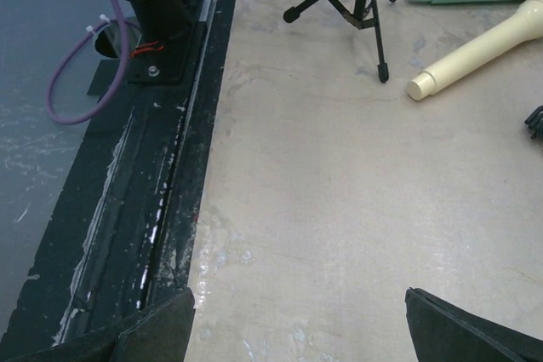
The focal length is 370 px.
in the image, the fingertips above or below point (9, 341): above
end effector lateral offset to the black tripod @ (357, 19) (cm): right: 7.6
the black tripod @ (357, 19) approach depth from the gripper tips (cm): 43.1
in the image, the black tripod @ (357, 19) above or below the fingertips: above
